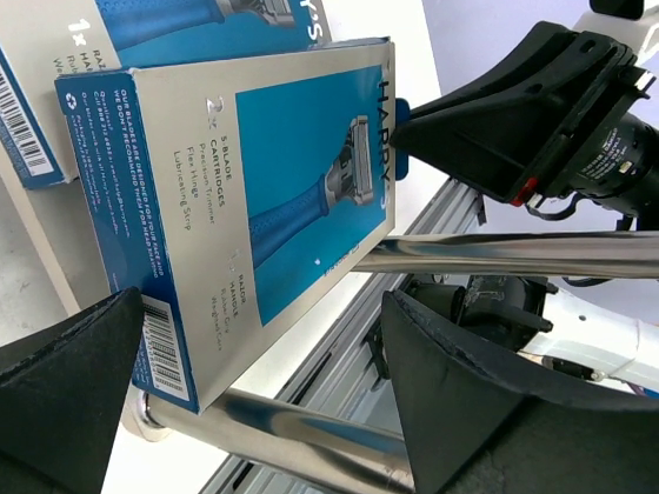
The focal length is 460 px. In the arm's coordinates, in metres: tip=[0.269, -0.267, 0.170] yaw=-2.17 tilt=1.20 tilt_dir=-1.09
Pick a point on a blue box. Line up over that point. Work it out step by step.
Blue box: at (25, 21)
Spot straight below the gripper: (227, 295)
Error right in the image ~ -0.058 m
Error up in the image ~ 0.086 m
Image right, in the arm's axes = (cos(yaw), sin(yaw)) = (cos(-2.17), sin(-2.17)) = (-0.564, -0.826)
Image up, in the arm's axes = (-sin(yaw), cos(yaw)) = (0.826, -0.564)
Move = error right * image right + error up * image up = -0.058 * (-0.564, -0.826) + 0.086 * (0.826, -0.564) = (0.104, -0.001) m
New position = tip + move = (0.269, -0.267) + (0.104, -0.001) = (0.373, -0.268) m
Distance to move = sqrt(0.104**2 + (-0.001)**2) = 0.104 m
Lined up already (within 0.02 m)? 0.104 >= 0.02, so no
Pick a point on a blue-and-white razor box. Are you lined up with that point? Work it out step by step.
Blue-and-white razor box: at (239, 177)
Spot straight below the gripper: (227, 295)
Error right in the image ~ -0.001 m
Error up in the image ~ 0.040 m
Image right, in the arm's axes = (cos(yaw), sin(yaw)) = (cos(-2.17), sin(-2.17)) = (-0.564, -0.826)
Image up, in the arm's axes = (-sin(yaw), cos(yaw)) = (0.826, -0.564)
Move = error right * image right + error up * image up = -0.001 * (-0.564, -0.826) + 0.040 * (0.826, -0.564) = (0.034, -0.022) m
New position = tip + move = (0.269, -0.267) + (0.034, -0.022) = (0.303, -0.289) m
Distance to move = sqrt(0.034**2 + (-0.022)**2) = 0.040 m
Lined up (within 0.02 m)? 0.040 >= 0.02, so no
